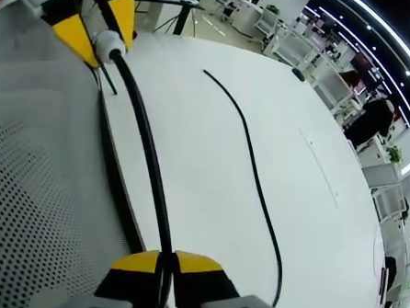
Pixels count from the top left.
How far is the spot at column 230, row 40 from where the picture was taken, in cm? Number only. 320.6
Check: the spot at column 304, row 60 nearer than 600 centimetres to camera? yep
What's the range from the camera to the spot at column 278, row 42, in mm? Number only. 2434
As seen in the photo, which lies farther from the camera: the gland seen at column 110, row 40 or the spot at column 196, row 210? spot at column 196, row 210
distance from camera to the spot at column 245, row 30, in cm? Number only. 366.5
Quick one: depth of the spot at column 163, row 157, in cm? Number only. 31.0
